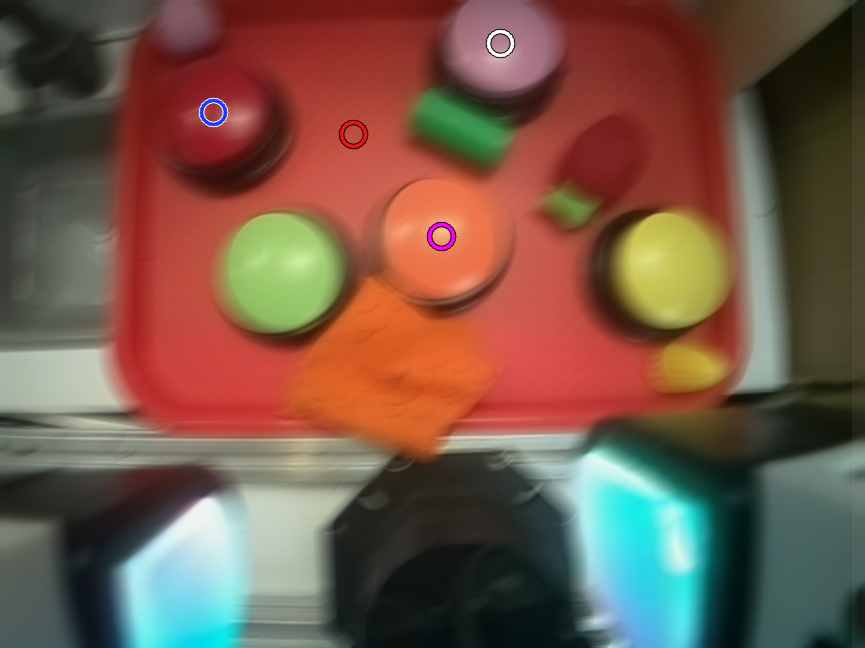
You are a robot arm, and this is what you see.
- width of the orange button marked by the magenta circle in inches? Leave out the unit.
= 3.2
